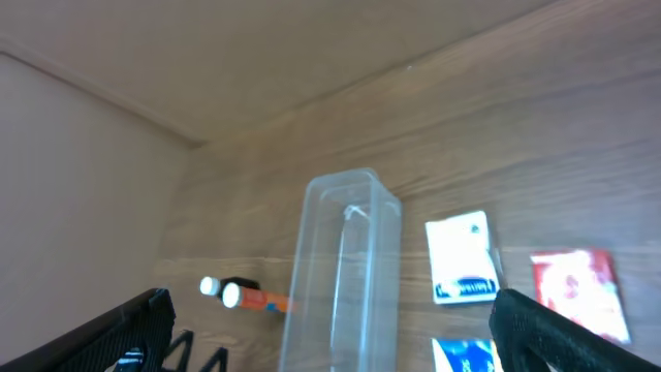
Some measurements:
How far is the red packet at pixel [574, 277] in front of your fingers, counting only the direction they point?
21.2 cm
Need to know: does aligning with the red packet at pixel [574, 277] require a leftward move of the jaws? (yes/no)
No
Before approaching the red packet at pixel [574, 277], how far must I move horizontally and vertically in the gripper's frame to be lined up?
Right by 26.3 cm / down by 16.6 cm
